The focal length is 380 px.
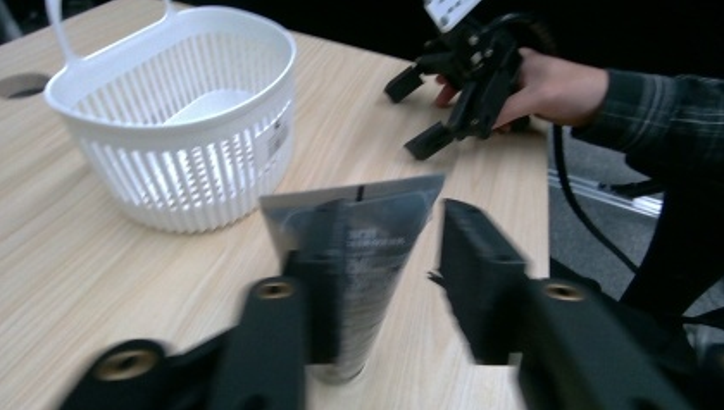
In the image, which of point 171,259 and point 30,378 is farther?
point 171,259

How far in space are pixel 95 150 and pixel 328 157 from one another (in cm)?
18.1

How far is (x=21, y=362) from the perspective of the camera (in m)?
0.204

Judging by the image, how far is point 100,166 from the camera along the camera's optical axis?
0.725 feet

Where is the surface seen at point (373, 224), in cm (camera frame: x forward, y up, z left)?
(11.0, -0.6, -0.3)

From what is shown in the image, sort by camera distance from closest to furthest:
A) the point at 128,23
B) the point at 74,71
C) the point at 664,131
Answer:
the point at 74,71 → the point at 664,131 → the point at 128,23

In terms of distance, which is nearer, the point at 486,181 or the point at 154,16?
the point at 486,181

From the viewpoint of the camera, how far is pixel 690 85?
0.319 metres

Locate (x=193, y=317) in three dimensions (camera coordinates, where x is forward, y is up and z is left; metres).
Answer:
(0.231, -0.070, 0.104)

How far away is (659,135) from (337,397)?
0.344 metres

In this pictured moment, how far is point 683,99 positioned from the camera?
0.317m

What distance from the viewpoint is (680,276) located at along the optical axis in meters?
0.416

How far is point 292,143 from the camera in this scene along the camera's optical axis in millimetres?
309

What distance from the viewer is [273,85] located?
231 mm

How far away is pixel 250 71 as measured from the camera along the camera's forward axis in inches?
12.85

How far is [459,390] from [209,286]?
16.9 centimetres

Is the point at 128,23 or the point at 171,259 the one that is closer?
the point at 171,259

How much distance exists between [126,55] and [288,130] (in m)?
0.118

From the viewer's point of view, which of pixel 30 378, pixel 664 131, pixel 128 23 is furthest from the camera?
pixel 128 23

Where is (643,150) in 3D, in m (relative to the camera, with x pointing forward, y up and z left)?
(0.339, 0.050, -0.258)

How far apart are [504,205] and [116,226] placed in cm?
30.8

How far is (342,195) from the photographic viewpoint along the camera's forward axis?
9.7 cm

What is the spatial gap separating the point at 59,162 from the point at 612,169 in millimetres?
1651
